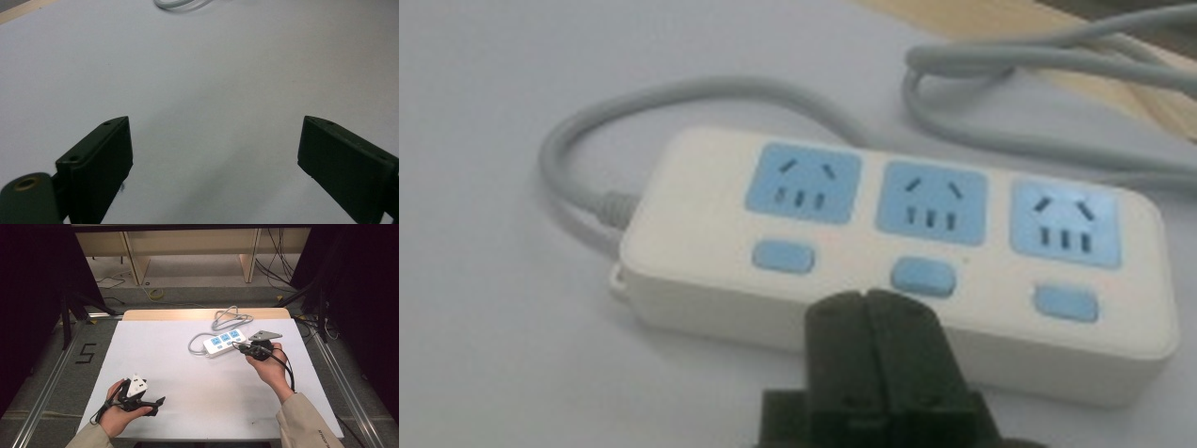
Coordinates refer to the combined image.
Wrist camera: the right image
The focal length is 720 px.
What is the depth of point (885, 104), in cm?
30.9
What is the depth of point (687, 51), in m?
0.33
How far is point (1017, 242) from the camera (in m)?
0.22
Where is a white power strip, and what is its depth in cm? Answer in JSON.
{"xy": [898, 258], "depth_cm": 21.6}
